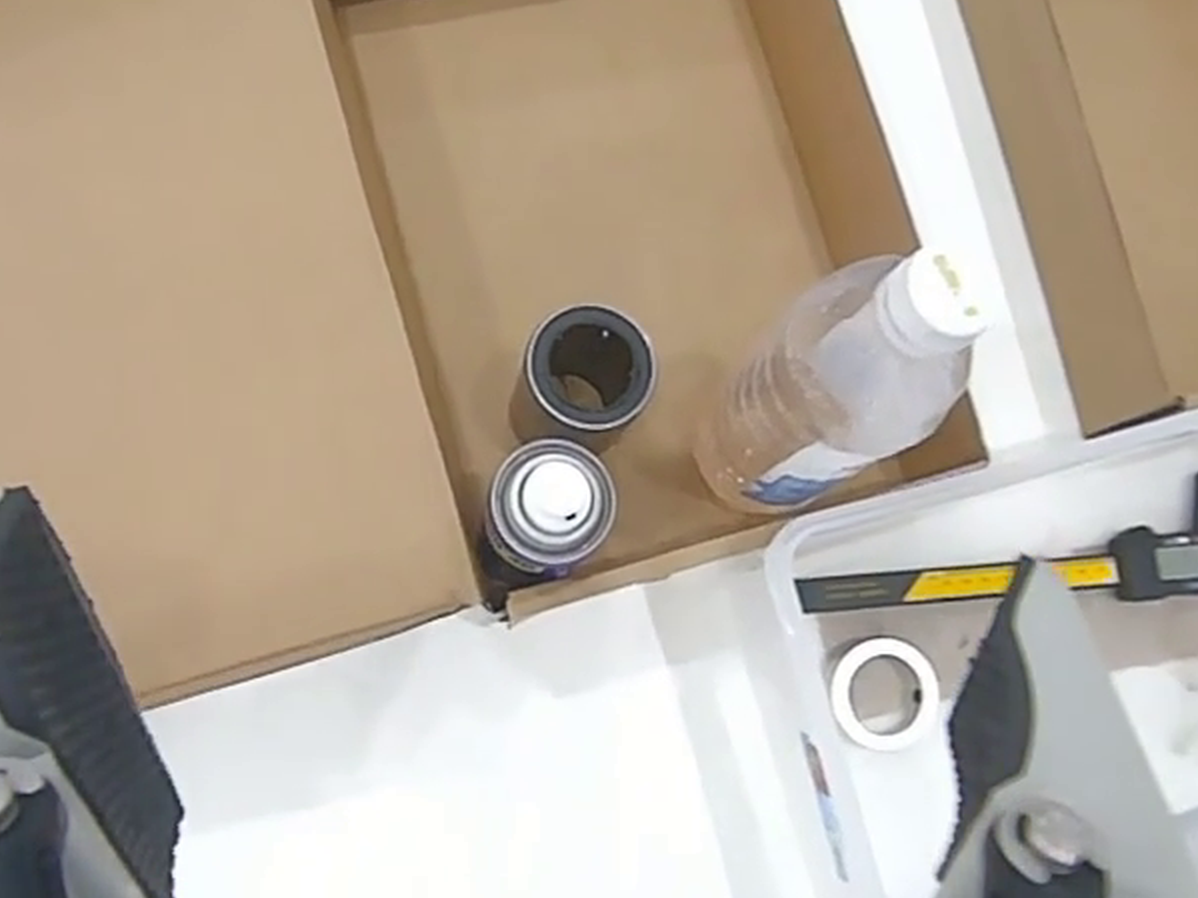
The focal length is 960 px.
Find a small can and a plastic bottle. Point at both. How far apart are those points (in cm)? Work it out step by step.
Small can: at (551, 503), depth ≈ 32.4 cm
Plastic bottle: at (863, 371), depth ≈ 29.7 cm
Difference across the image ≈ 10.6 cm
Depth difference = 32.4 − 29.7 = 2.7 cm
Straight-line distance = √(difference across the image² + depth difference²) = √(10.6² + 2.7²) = 10.9 cm
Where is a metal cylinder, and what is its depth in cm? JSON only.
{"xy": [587, 371], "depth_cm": 40.3}
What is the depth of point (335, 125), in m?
0.373
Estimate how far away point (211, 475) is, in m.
0.362
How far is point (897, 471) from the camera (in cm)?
44.9
